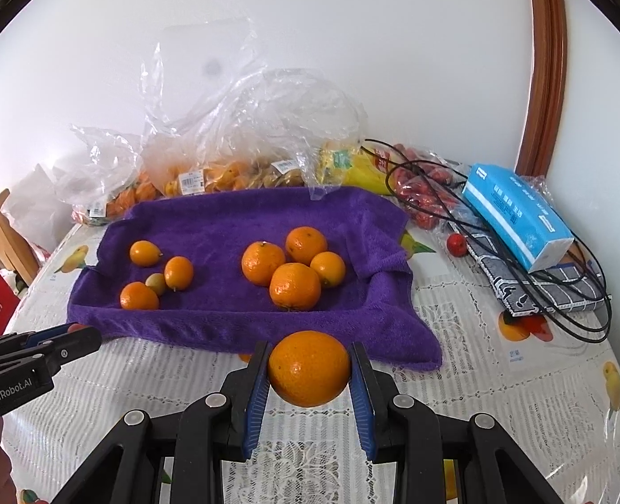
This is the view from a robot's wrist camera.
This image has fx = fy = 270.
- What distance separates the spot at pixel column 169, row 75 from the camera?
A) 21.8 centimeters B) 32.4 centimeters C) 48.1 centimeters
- B) 32.4 centimeters
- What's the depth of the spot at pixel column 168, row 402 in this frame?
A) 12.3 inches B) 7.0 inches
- B) 7.0 inches
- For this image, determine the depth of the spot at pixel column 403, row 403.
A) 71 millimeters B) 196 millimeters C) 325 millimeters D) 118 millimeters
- A) 71 millimeters
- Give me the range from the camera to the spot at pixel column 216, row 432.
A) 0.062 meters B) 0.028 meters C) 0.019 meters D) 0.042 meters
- A) 0.062 meters
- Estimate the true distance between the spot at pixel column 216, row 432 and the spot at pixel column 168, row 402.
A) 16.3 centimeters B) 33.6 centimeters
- A) 16.3 centimeters
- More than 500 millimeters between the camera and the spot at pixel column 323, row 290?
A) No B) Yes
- A) No
